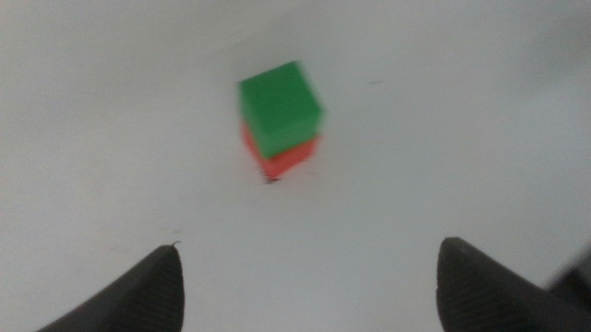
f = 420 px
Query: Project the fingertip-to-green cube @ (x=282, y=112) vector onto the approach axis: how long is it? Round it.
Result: roughly 21 cm
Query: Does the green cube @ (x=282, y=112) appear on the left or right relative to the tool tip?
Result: left
